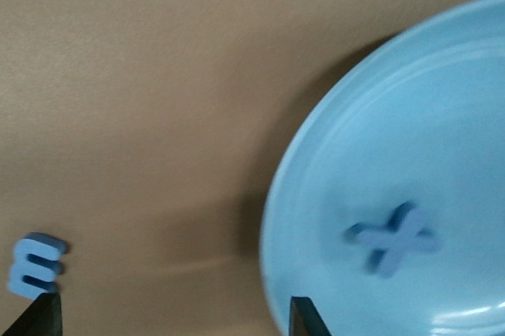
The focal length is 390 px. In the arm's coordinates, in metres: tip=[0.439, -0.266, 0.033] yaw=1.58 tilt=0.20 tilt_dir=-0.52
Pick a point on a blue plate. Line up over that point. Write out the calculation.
Blue plate: at (416, 126)
Going straight down, the gripper lands at: (188, 266)
Error right in the image ≈ 0.104 m
Error up in the image ≈ 0.075 m
Image right, in the arm's axes = (cos(yaw), sin(yaw)) = (cos(1.58), sin(1.58)) = (-0.009, 1.000)
Image up, in the arm's axes = (-sin(yaw), cos(yaw)) = (-1.000, -0.009)
Move = error right × image right + error up × image up = 0.104 × (-0.009, 1.000) + 0.075 × (-1.000, -0.009) = (-0.076, 0.103) m
Target = tip + move = (0.439, -0.266) + (-0.076, 0.103) = (0.363, -0.163) m
Length of the move = √((-0.076)² + 0.103²) = 0.128 m
Already lined up (within 0.02 m)? 0.128 ≥ 0.02, so no
